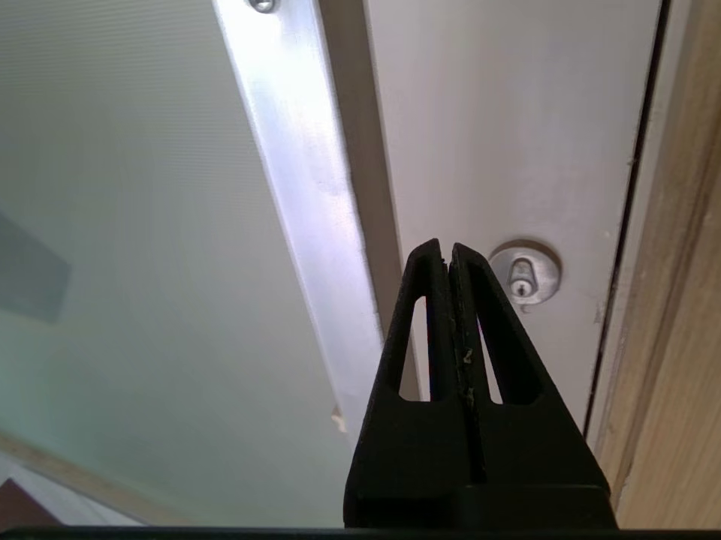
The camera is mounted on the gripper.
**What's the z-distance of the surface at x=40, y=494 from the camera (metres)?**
0.690 metres

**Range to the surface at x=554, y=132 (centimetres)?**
25.8 centimetres

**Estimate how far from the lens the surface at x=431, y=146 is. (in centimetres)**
29.0 centimetres

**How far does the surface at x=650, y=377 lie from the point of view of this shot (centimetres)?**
14.7 centimetres

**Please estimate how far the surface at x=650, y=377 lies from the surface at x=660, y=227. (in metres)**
0.053 metres

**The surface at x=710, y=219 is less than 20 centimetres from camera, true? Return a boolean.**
True

